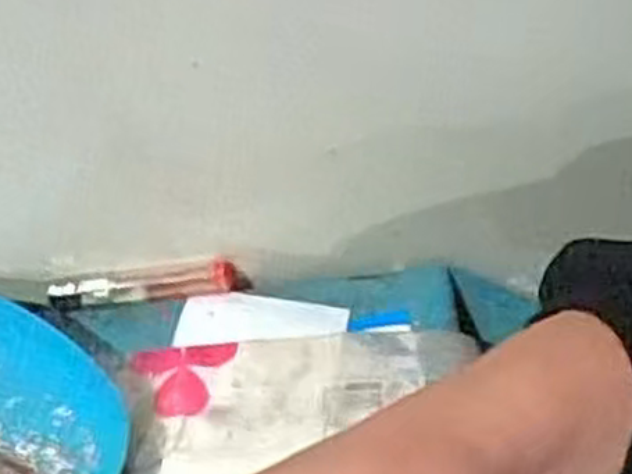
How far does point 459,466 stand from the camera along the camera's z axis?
28.2 cm

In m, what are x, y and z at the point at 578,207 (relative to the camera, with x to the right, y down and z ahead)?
(0.123, -0.014, 0.491)

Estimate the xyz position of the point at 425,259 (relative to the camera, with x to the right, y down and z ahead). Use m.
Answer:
(0.053, 0.011, 0.511)

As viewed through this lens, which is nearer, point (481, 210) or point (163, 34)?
point (163, 34)

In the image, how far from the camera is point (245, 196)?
1.558 feet

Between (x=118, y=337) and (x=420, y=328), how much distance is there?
0.462 feet

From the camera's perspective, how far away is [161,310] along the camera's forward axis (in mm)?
503

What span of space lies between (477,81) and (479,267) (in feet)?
0.44

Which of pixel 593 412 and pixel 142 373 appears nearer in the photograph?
pixel 593 412

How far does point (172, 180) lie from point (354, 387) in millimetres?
121

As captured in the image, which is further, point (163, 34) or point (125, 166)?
point (125, 166)

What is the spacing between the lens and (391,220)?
0.48 metres

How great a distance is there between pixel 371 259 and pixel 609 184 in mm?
116

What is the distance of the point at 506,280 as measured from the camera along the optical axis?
20.98 inches

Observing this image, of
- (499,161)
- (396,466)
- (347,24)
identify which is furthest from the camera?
(499,161)

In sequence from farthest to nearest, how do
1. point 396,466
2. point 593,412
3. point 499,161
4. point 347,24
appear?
1. point 499,161
2. point 347,24
3. point 593,412
4. point 396,466

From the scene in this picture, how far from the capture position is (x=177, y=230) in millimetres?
492

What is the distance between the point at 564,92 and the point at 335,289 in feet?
0.48

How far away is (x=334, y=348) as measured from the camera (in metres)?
0.48

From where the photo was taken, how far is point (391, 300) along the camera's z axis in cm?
50.2

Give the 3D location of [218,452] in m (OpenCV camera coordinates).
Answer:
(-0.042, 0.093, 0.460)

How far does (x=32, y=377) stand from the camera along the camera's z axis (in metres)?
0.48

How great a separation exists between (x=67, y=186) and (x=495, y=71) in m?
0.19
